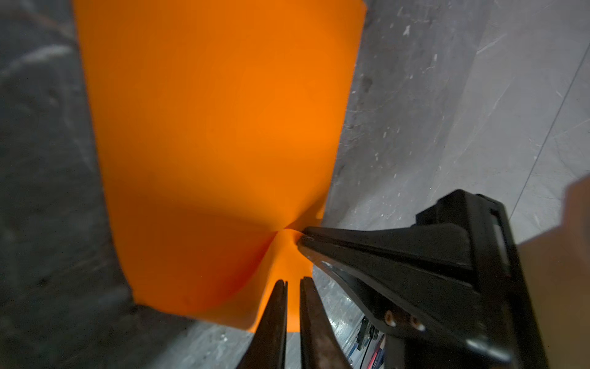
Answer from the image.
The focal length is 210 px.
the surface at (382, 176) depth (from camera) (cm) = 20.9
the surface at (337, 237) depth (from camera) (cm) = 10.5
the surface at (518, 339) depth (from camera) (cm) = 8.4
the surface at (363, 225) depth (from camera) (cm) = 20.9
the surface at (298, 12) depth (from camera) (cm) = 7.3
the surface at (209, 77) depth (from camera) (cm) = 5.8
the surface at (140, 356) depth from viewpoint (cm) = 6.8
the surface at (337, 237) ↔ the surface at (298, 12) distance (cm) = 9.1
